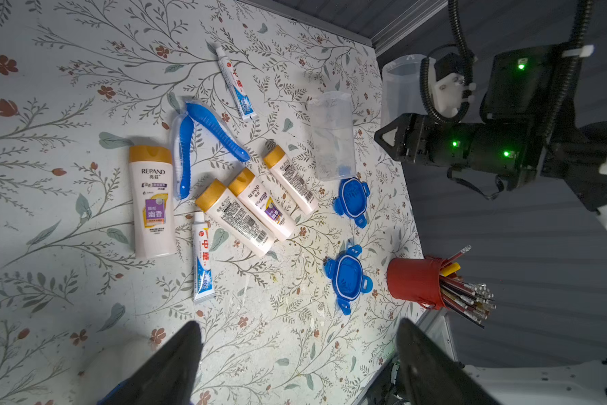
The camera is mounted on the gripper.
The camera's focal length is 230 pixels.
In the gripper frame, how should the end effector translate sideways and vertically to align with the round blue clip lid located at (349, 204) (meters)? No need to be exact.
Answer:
right: 0.12 m and down: 0.14 m
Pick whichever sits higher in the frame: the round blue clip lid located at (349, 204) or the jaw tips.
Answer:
the round blue clip lid located at (349, 204)
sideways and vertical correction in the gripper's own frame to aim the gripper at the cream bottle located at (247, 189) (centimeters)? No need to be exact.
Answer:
left: 7 cm and down: 4 cm
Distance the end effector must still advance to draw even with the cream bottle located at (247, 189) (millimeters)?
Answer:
~234 mm
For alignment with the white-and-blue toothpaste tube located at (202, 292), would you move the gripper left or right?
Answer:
left
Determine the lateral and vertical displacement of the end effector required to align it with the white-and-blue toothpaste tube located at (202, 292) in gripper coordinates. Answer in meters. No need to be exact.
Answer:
left: 0.12 m and down: 0.13 m
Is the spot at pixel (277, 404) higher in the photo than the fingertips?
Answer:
no
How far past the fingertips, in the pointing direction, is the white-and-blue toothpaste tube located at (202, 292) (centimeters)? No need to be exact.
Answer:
~14 cm
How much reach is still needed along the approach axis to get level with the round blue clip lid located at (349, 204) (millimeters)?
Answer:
~368 mm
